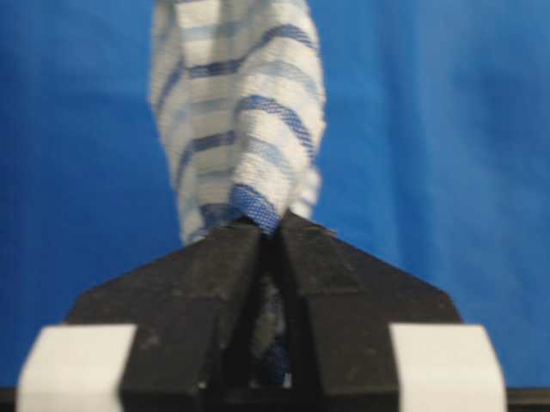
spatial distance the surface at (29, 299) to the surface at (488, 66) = 41 centimeters.
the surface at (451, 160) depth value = 43 centimeters.
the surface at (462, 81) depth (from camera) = 44 centimeters.
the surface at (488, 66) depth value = 45 centimeters.
